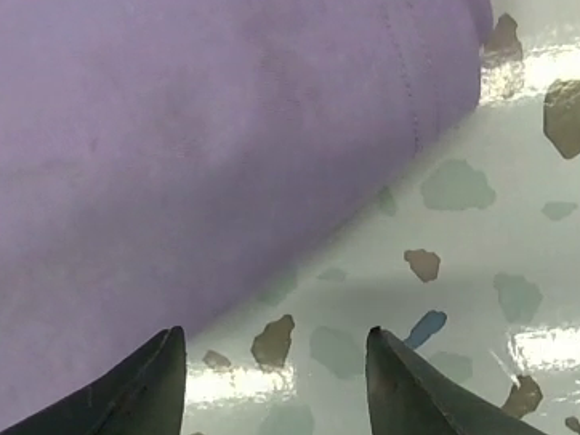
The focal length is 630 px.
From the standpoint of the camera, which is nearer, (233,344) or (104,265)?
(104,265)

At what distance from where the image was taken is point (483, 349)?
0.18 m

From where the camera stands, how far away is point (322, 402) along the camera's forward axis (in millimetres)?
193

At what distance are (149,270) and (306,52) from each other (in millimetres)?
70

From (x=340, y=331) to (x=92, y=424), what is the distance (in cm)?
11.2

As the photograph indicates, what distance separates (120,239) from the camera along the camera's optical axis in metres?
0.17

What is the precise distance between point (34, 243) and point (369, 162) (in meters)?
0.09

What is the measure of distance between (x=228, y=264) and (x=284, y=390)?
1.97 inches

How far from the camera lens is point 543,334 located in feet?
0.58

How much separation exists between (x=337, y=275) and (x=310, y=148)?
4.4 centimetres

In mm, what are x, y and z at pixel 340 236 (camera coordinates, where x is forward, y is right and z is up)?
(186, 15, -6)

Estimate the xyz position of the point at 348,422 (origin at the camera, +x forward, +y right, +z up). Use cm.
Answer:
(19.2, 1.8, -6.4)

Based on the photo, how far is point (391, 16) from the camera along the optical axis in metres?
0.16

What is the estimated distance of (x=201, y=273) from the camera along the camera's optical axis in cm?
17.2

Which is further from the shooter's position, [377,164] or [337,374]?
[337,374]

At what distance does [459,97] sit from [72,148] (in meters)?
0.10

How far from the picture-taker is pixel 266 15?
162 mm

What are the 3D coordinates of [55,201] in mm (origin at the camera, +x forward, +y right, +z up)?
(170, -64, 4)

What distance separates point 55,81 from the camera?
0.17 meters

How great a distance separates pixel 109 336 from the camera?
0.17 meters
